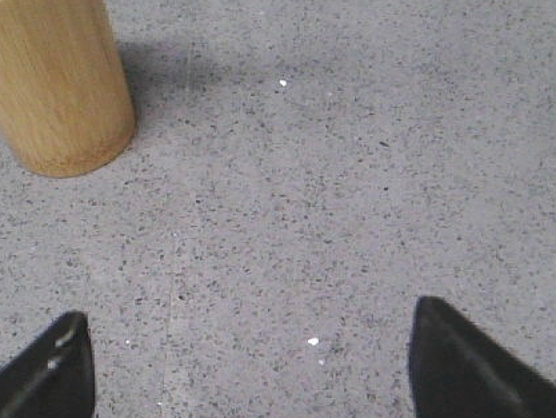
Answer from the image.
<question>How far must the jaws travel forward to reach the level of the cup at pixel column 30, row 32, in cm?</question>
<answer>20.5 centimeters</answer>
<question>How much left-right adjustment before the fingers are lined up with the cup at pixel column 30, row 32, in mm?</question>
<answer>103 millimeters to the left</answer>
